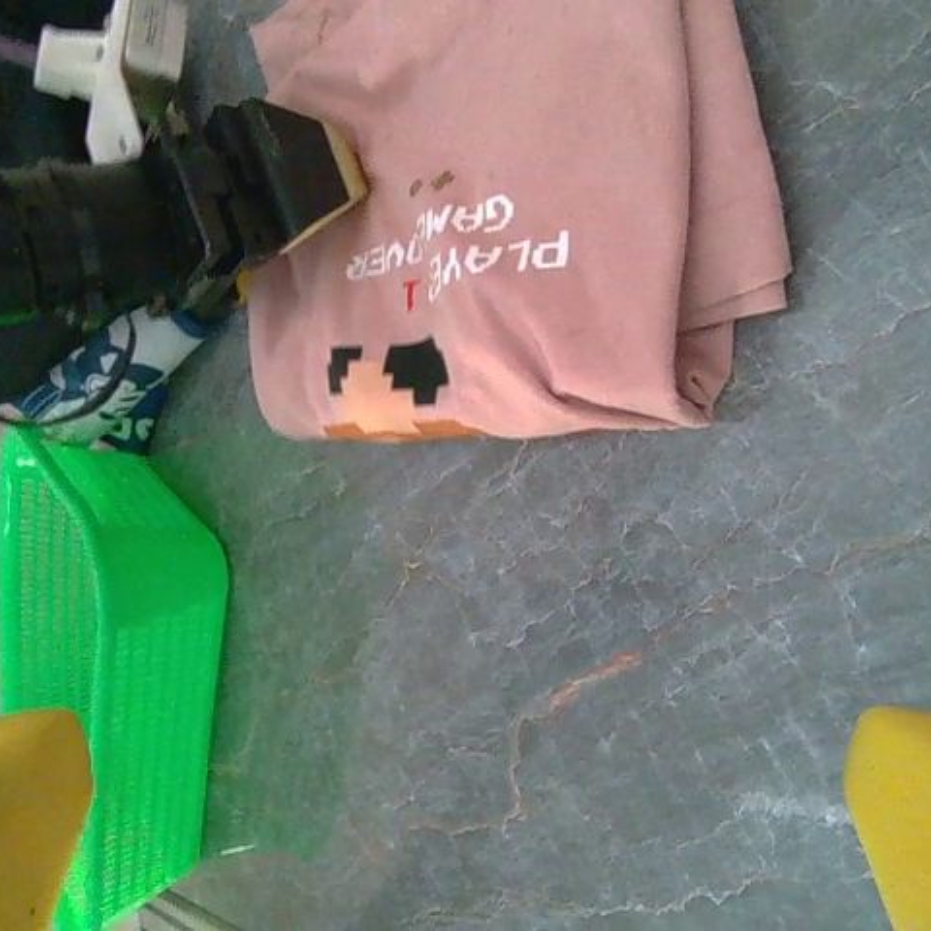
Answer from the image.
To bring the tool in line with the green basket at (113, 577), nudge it left.
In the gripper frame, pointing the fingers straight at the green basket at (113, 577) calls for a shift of 0.205 m left and 0.182 m down.
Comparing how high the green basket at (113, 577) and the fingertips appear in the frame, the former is higher.
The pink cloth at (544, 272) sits 0.185 m from the gripper's fingertips.
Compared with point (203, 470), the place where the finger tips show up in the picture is lower.
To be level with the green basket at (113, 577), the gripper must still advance 0.297 m.
